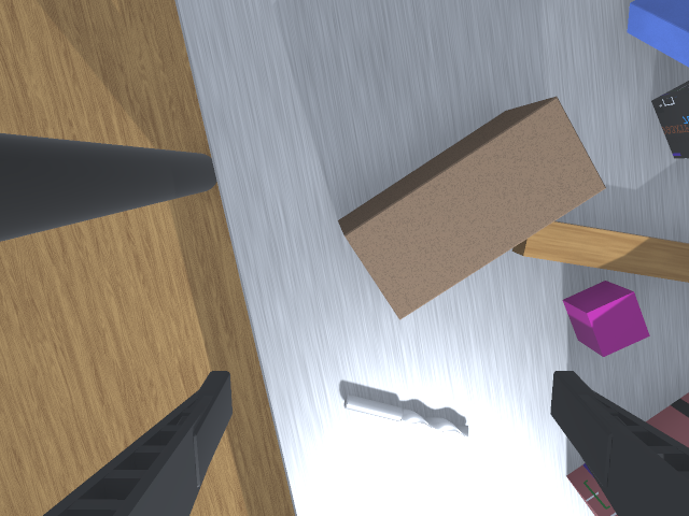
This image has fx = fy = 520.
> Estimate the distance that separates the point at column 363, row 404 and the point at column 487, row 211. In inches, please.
7.0
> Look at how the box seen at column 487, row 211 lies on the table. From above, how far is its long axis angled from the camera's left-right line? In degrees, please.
33
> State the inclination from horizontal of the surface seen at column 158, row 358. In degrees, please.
0
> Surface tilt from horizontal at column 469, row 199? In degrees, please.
0
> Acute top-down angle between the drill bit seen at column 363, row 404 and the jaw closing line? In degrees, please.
17
